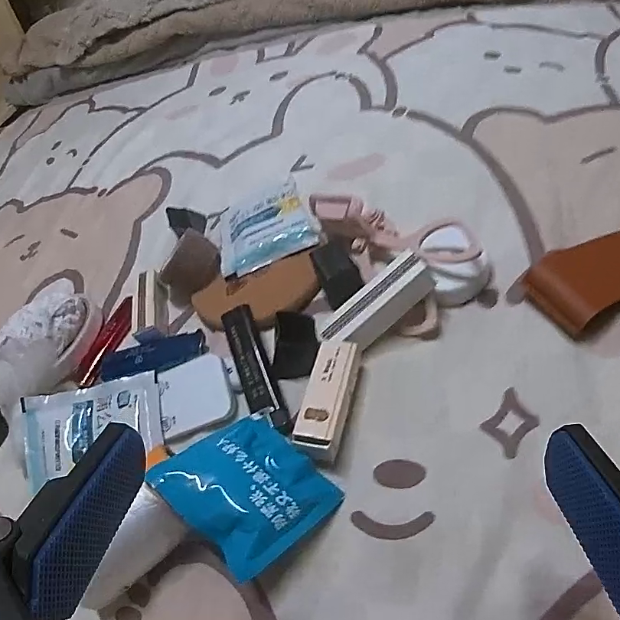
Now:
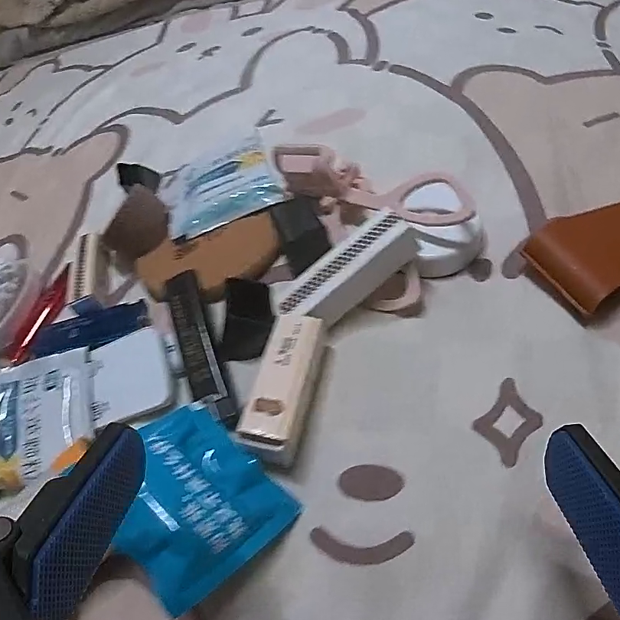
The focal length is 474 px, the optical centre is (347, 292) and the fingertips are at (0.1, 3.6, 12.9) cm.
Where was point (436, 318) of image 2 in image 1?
[451, 340]
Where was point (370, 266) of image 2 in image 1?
[396, 299]
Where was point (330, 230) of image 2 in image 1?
[361, 268]
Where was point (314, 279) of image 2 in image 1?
[350, 311]
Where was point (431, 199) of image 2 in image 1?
[445, 240]
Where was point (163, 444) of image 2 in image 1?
[231, 446]
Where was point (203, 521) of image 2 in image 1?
[267, 504]
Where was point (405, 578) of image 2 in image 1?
[427, 549]
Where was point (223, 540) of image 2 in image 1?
[282, 520]
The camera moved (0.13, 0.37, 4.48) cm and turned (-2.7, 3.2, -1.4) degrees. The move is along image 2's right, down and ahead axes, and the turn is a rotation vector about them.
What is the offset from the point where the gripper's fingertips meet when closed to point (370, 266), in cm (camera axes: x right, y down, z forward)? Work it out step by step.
In image 1: (396, 299)
Lens distortion: small
With the camera's turn undone = (396, 299) rotated by (2.7, -3.2, 1.4) degrees = (369, 278)
Parallax in y = 278 - 266 = 12 px
Pixels from centre = 278 - 292 = -14 px
Depth = (focal length * move down - pixels from centre * move ahead) / parallax = (474 * 0.37 - (-14) * 4.48) / 12 = (175.38 - (-62.72)) / 12 = 238.1 / 12 = 19.8 cm
Right of the camera = (x - centre x) * depth / focal length = (370 - 347) * 19.8 / 474 = 1.0 cm
Down from the camera = (y - centre y) * depth / focal length = (266 - 292) * 19.8 / 474 = -1.1 cm
Offset = (right, down, depth) - fingertips = (1.0, -1.1, 19.8) - (0.1, 3.6, 12.9) = (0.9, -4.7, 6.9) cm
Between the fingers? no
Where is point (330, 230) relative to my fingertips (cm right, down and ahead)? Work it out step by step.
In image 1: (361, 268)
Lens distortion: small
With the camera's turn undone = (361, 268) rotated by (2.7, -3.2, 1.4) degrees = (335, 246)
Parallax in y = 246 - 230 = 16 px
Pixels from centre = 246 - 292 = -46 px
Depth = (focal length * move down - pixels from centre * move ahead) / parallax = (474 * 0.37 - (-46) * 4.48) / 16 = (175.38 - (-206.08)) / 16 = 381.46 / 16 = 23.8 cm
Right of the camera = (x - centre x) * depth / focal length = (330 - 347) * 23.8 / 474 = -0.9 cm
Down from the camera = (y - centre y) * depth / focal length = (230 - 292) * 23.8 / 474 = -3.1 cm
Offset = (right, down, depth) - fingertips = (-0.9, -3.1, 23.8) - (0.1, 3.6, 12.9) = (-1.0, -6.7, 10.9) cm
Between the fingers? no
